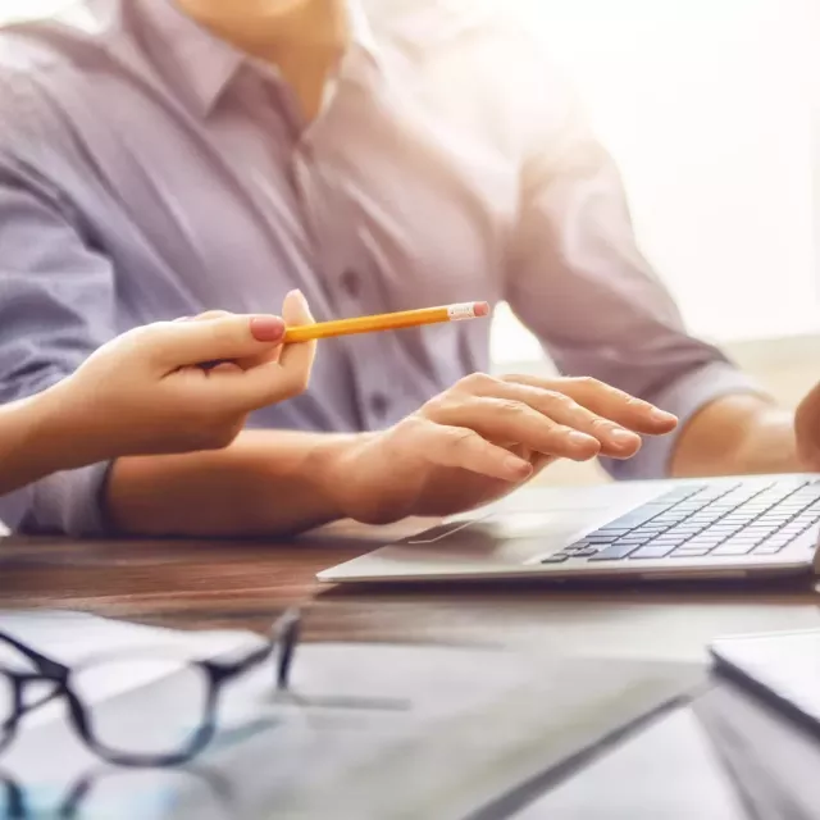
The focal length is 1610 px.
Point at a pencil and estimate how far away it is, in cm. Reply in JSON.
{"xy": [390, 320], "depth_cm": 92.0}
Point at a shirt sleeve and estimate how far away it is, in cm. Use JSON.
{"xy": [602, 283], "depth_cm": 135.2}
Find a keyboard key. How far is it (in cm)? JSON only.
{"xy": [638, 516], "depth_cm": 91.7}
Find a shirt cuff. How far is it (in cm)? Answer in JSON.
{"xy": [684, 410], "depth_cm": 126.0}
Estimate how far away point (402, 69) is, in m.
1.42
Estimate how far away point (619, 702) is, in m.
0.69
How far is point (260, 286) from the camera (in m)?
1.28
